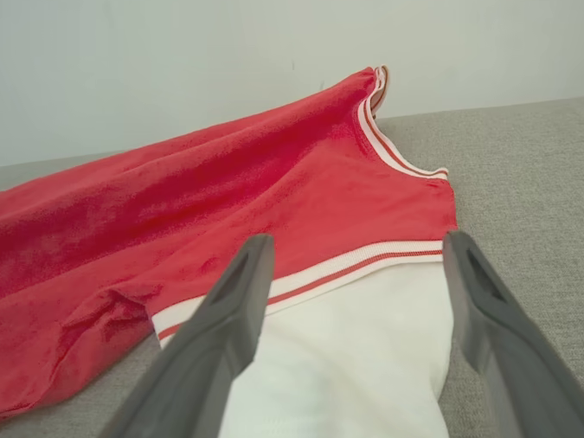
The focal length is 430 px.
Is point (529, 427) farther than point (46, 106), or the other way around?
point (46, 106)

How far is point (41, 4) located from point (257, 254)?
705 millimetres

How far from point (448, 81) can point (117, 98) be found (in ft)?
1.601

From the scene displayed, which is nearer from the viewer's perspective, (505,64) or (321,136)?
(321,136)

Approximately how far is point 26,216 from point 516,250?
0.915ft

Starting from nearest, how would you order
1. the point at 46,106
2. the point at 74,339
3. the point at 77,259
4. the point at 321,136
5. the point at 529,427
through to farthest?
the point at 529,427 < the point at 74,339 < the point at 77,259 < the point at 321,136 < the point at 46,106

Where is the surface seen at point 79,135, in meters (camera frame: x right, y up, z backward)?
(-0.330, 0.131, -0.743)

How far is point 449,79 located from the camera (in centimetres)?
55.8

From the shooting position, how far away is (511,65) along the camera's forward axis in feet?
1.730

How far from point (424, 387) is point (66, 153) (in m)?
0.752

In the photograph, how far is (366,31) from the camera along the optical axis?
0.556 metres

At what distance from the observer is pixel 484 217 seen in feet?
0.797

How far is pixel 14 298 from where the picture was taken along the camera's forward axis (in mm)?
255

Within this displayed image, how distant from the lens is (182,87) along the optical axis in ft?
2.165

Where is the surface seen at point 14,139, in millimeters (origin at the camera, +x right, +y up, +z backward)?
(-445, 128, -777)

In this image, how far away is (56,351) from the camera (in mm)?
225

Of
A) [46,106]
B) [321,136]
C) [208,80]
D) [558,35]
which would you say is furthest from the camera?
[46,106]

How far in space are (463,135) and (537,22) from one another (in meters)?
0.279

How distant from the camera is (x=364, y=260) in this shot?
21.9 cm

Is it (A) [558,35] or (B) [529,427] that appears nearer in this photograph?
(B) [529,427]

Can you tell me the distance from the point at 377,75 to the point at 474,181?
0.441 ft

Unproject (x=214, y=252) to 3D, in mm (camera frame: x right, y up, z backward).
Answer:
(-41, -18, -242)

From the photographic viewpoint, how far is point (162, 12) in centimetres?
61.2
